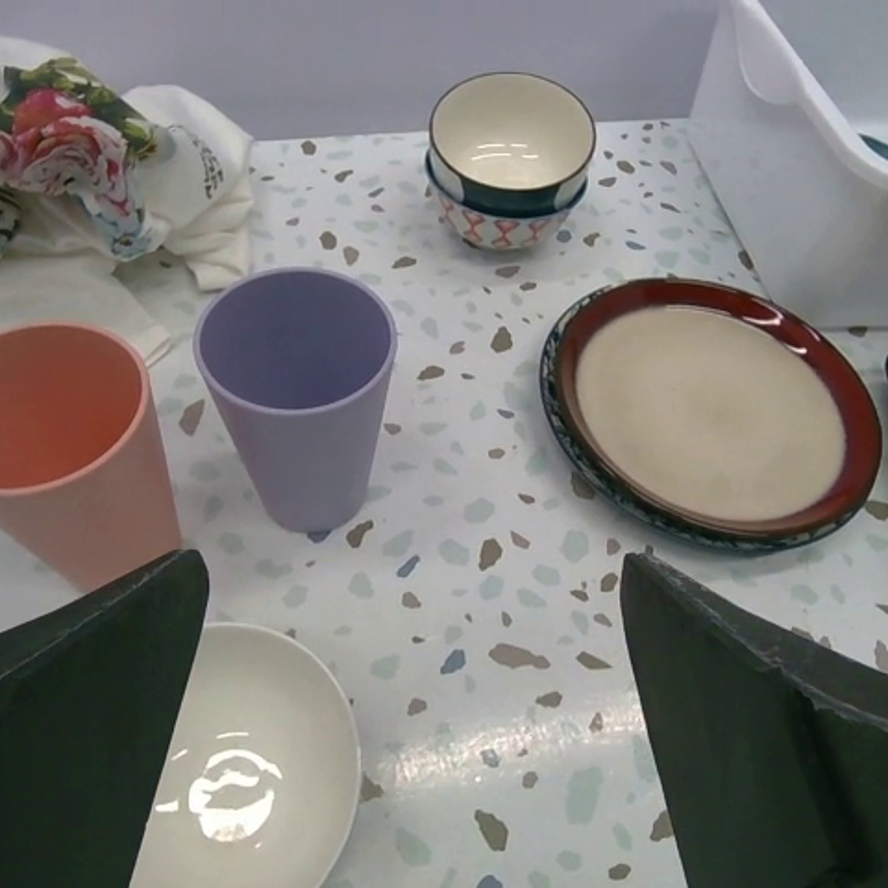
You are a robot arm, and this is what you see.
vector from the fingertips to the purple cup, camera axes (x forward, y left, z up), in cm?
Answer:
[21.0, 7.0, 7.6]
